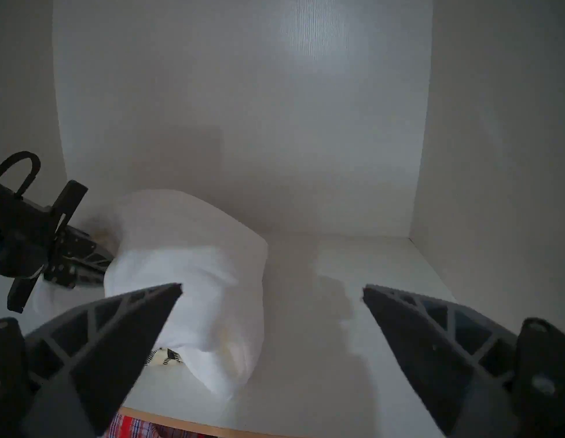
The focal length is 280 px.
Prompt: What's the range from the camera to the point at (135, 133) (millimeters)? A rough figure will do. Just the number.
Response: 689

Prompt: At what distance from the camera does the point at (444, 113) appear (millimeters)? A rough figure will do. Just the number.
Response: 523

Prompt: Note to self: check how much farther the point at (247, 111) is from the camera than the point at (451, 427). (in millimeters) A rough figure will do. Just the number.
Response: 584

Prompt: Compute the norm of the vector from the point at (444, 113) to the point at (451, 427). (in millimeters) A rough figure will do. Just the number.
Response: 599

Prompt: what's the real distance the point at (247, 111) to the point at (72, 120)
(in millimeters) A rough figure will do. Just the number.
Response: 501

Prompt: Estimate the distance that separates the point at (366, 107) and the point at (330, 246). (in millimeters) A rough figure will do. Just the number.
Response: 327

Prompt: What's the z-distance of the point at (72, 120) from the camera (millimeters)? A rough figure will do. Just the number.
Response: 693

